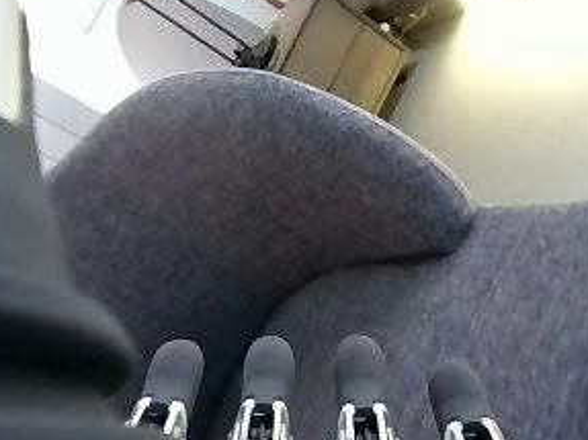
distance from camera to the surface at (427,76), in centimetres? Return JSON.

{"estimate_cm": 173.6}

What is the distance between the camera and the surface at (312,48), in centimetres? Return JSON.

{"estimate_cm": 171.4}

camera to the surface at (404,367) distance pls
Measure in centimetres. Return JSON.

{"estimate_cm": 58.2}

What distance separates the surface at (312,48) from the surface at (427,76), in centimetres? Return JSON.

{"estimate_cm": 32.0}

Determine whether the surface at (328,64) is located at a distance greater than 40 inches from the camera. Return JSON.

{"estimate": true}

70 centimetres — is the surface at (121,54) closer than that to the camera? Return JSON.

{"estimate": false}

